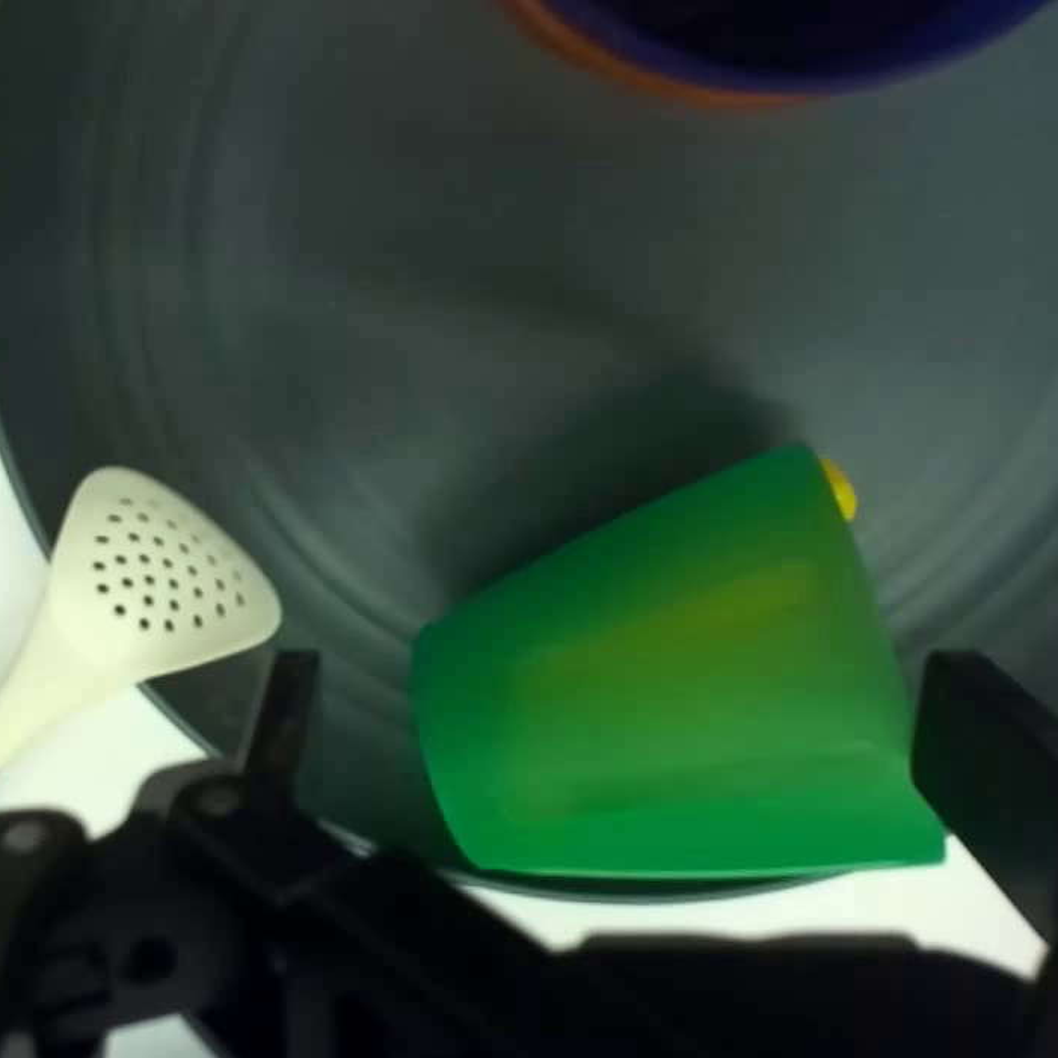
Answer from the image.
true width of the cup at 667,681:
0.084m
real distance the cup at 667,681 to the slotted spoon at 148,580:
0.090m
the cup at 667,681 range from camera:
0.187m
